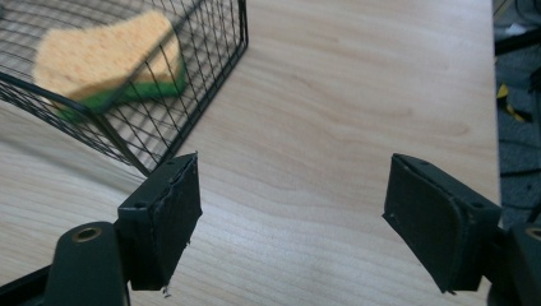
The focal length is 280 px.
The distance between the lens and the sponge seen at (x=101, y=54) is 20 centimetres.
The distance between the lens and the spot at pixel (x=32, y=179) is 18 centimetres.
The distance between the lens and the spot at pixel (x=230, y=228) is 17 centimetres.
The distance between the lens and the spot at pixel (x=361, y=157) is 19 centimetres.
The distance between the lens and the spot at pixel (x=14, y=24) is 26 centimetres.
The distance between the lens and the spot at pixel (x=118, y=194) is 18 centimetres.
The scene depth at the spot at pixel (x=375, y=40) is 25 centimetres.
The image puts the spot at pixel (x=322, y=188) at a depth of 18 centimetres.
